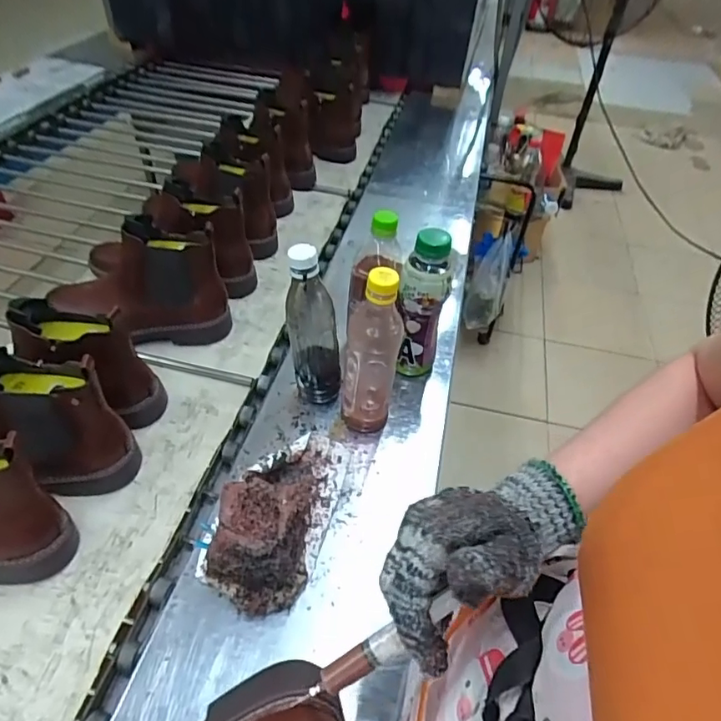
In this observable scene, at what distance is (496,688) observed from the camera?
0.315m

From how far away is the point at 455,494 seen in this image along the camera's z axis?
0.350 meters

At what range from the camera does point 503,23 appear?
1.992 m

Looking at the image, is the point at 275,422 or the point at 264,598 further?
the point at 275,422

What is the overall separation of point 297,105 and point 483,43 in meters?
1.160

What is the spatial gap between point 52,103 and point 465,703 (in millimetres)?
1512

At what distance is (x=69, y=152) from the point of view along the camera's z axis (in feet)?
3.769

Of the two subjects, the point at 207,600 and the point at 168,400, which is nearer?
the point at 207,600

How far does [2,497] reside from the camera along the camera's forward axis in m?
0.448

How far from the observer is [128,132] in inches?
50.97

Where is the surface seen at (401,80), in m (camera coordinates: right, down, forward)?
(0.119, -0.810, 1.478)

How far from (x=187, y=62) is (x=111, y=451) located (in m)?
1.499

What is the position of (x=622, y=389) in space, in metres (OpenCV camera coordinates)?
(0.932, 0.103, 1.820)

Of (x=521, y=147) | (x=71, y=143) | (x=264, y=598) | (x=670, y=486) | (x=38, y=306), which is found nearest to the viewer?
(x=670, y=486)

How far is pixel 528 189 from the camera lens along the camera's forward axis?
1465mm

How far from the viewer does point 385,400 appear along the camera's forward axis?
59.8 centimetres

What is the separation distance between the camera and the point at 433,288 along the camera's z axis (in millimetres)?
591

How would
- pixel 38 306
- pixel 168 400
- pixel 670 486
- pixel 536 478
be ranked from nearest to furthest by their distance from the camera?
pixel 670 486 → pixel 536 478 → pixel 38 306 → pixel 168 400

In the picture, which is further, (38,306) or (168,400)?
(168,400)

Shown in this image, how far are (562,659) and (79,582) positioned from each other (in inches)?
17.78

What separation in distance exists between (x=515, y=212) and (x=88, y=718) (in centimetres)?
142.6

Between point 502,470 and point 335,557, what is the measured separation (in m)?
1.126

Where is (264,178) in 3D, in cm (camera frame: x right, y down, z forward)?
(-15.6, -29.7, 83.2)
